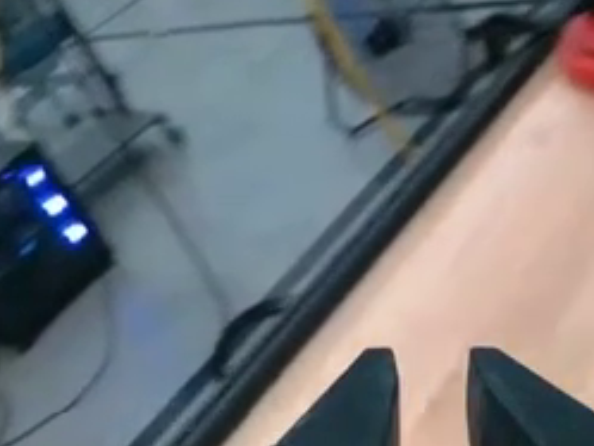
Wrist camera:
The surface at <499, 363> and the surface at <332, 160>: which is further from the camera? Reply in plain English. Of the surface at <499, 363> and the surface at <332, 160>, the more remote from the camera is the surface at <332, 160>.
How far off is the surface at <499, 363> from the surface at <332, 160>? Reply in plain English. A straight line from the surface at <332, 160> to the surface at <499, 363> would be 8 feet long.
Pick the farther one: the surface at <206, 304> or the surface at <189, 149>. Reply in plain English. Looking at the surface at <206, 304> and the surface at <189, 149>, the one further back is the surface at <189, 149>.
the depth at the surface at <411, 75>? Reply in plain English. From where the picture was taken, the surface at <411, 75> is about 8 feet away.
Not the pixel distance, the real one: how far is the surface at <411, 75> from the surface at <127, 354>? Reply in plain English. Measured in 3D, the distance from the surface at <411, 75> to the surface at <127, 354> is 4 feet.
i need the depth for the surface at <127, 354>
Reply in plain English. The depth of the surface at <127, 354> is 7 feet.
The surface at <89, 320> — depth? Reply in plain English. Seen from the camera, the surface at <89, 320> lies at a depth of 8 feet.
